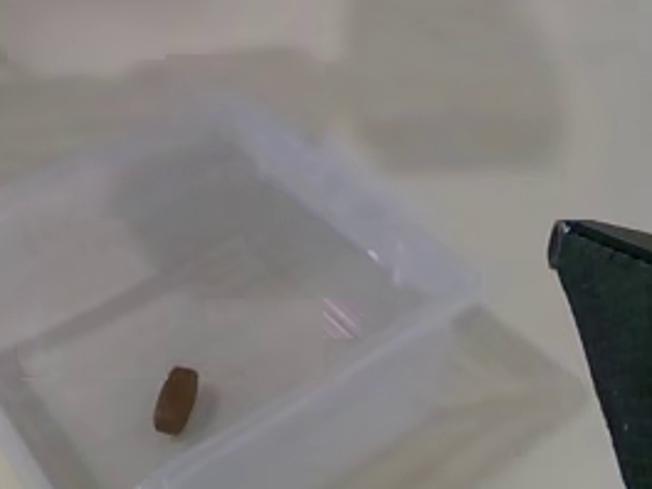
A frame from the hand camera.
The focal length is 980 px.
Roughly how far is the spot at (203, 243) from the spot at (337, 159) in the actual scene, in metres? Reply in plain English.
The Euclidean distance from the spot at (203, 243) to the spot at (337, 159) measures 0.064 m.
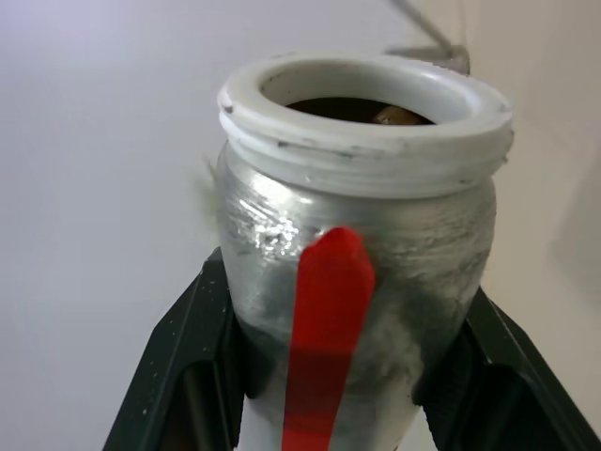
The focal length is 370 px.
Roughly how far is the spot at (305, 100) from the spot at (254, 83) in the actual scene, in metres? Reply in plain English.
The Euclidean distance from the spot at (305, 100) to the spot at (254, 83) measures 0.011 m.
